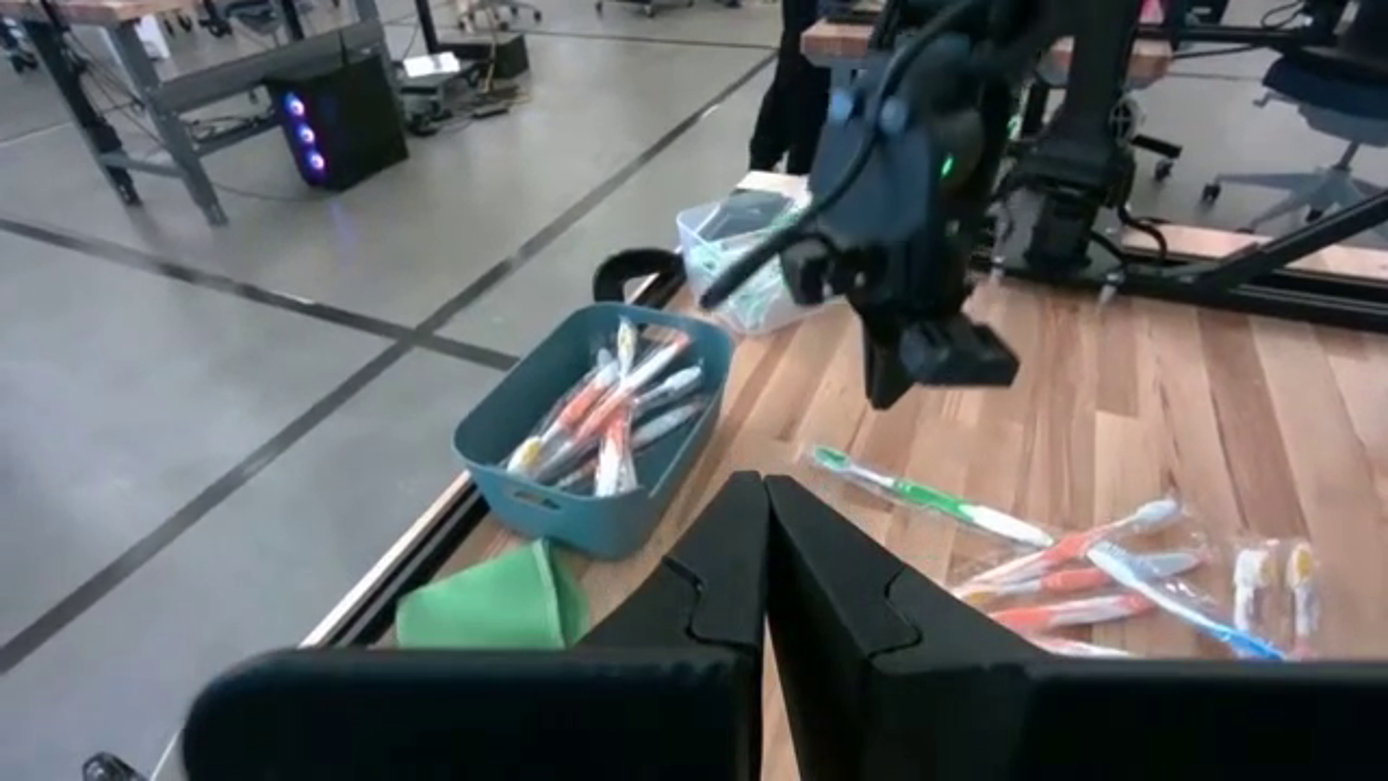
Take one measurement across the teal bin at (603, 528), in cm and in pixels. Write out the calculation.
Physical size ≈ 20.7 cm
Edges: (522, 533), (657, 310)
Apparent size = sqrt((657 - 522)^2 + (533 - 310)^2) = 261 px
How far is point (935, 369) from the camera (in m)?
0.36
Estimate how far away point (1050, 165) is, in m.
0.66
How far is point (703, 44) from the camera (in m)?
4.95
